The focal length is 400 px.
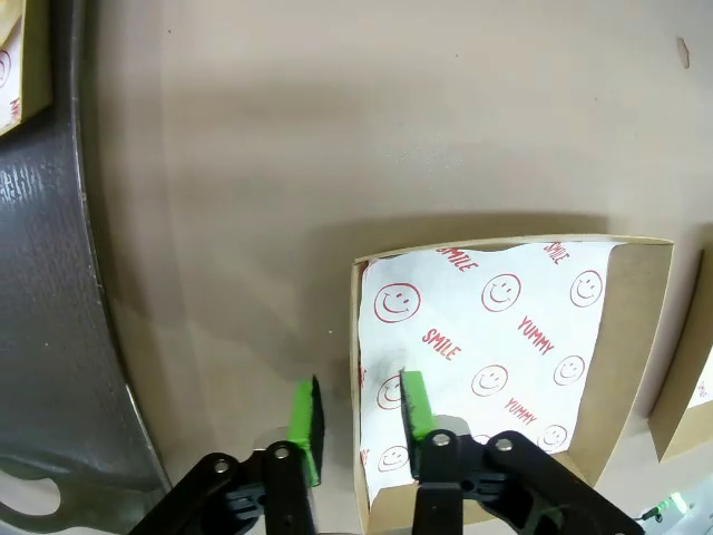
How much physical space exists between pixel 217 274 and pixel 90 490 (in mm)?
167

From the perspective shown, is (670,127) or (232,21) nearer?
(232,21)

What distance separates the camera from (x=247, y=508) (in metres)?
0.09

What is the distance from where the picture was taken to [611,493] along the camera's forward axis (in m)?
0.23

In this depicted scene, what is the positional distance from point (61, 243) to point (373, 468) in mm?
176

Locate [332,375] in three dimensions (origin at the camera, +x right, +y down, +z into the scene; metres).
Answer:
(-0.010, 0.043, 0.167)

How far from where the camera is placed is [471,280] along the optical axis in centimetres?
15.7

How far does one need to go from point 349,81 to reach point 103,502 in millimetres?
250

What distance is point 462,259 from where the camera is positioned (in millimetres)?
153

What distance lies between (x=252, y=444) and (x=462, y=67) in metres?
0.19

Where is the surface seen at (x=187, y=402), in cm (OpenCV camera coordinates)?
(-7.7, 6.0, 16.7)

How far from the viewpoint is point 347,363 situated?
0.544 ft

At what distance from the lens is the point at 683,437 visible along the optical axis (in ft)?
0.63

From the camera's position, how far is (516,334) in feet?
0.55

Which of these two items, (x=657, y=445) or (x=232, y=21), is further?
(x=657, y=445)

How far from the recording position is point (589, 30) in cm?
12.5
